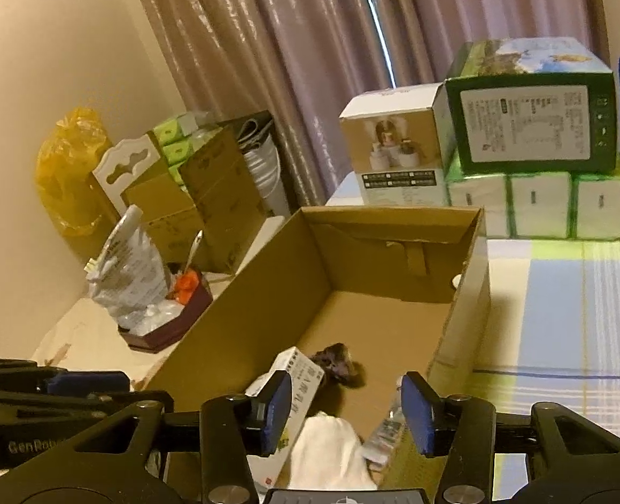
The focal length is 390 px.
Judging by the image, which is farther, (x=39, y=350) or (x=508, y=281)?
(x=39, y=350)

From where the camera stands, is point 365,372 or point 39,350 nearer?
point 365,372

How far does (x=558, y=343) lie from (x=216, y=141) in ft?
4.006

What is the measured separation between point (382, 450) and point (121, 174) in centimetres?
139.3

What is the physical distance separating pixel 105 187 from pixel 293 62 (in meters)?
0.876

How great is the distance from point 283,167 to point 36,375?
162.5 centimetres

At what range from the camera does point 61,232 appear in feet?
4.589

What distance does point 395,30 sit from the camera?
1268mm

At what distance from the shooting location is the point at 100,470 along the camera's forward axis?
0.185 ft

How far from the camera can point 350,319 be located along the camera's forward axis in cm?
47.8

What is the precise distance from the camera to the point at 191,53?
1723 millimetres

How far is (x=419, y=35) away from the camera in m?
1.262

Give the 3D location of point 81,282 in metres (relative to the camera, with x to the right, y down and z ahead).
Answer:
(-0.994, 0.114, 1.534)

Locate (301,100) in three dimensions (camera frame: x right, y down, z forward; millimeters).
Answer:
(-46, -642, 1613)

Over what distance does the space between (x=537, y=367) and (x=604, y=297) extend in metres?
0.130

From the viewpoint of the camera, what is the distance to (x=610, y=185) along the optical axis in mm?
382

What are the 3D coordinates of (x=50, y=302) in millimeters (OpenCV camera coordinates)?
(-1083, 184, 1402)

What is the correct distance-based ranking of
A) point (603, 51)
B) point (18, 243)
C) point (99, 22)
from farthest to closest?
point (99, 22), point (18, 243), point (603, 51)

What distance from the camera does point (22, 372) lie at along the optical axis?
0.188m

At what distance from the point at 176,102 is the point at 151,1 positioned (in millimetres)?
559

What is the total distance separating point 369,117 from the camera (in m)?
0.520

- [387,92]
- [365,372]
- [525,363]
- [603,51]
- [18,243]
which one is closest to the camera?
[525,363]

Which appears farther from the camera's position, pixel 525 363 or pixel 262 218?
pixel 262 218
